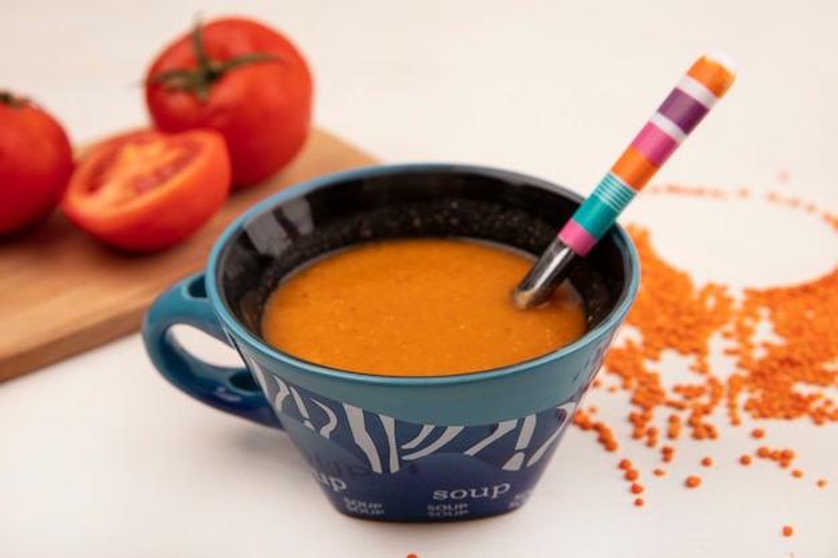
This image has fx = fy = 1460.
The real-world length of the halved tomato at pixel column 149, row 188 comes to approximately seven centimetres.
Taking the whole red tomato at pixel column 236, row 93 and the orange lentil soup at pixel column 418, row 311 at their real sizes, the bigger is the orange lentil soup.
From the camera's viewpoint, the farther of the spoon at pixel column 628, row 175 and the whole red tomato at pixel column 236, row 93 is the whole red tomato.
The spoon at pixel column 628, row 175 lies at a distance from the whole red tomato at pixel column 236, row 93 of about twenty-four centimetres.
